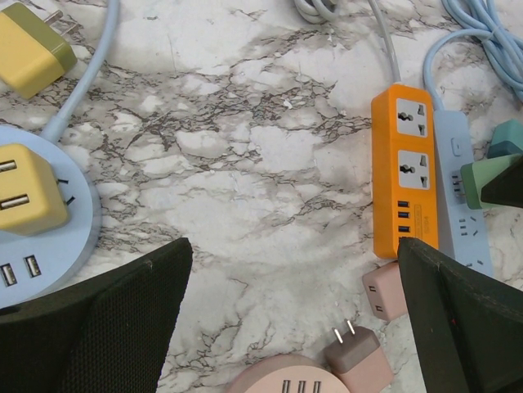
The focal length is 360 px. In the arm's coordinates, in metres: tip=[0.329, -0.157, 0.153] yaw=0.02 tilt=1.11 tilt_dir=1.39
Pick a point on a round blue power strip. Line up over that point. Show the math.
Round blue power strip: pixel (45, 257)
Where the gripper would land: (234, 257)
Offset right in the picture ~ -0.117 m
Offset up in the picture ~ -0.003 m
Picture right, in the arm's axes = (cos(yaw), sin(yaw)) = (cos(0.02), sin(0.02)) = (1.000, 0.020)
Picture up, in the arm's axes = (-sin(yaw), cos(yaw)) = (-0.020, 1.000)
Move = offset right * picture right + offset up * picture up = -0.117 * (1.000, 0.020) + (-0.003) * (-0.020, 1.000) = (-0.117, -0.005) m
New position = tip + move = (0.329, -0.157) + (-0.117, -0.005) = (0.212, -0.162) m
Distance to move = sqrt((-0.117)**2 + (-0.005)**2) = 0.117 m
Already lined up (within 0.02 m)? 0.117 >= 0.02, so no
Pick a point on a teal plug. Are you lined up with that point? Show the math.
Teal plug: pixel (511, 138)
Where the gripper would land: (234, 257)
Offset right in the picture ~ 0.288 m
Offset up in the picture ~ 0.128 m
Picture right, in the arm's axes = (cos(yaw), sin(yaw)) = (cos(0.02), sin(0.02)) = (1.000, 0.020)
Picture up, in the arm's axes = (-sin(yaw), cos(yaw)) = (-0.020, 1.000)
Move = offset right * picture right + offset up * picture up = 0.288 * (1.000, 0.020) + 0.128 * (-0.020, 1.000) = (0.285, 0.134) m
New position = tip + move = (0.329, -0.157) + (0.285, 0.134) = (0.614, -0.023) m
Distance to move = sqrt(0.285**2 + 0.134**2) = 0.315 m
Lined up (within 0.02 m)? 0.315 >= 0.02, so no
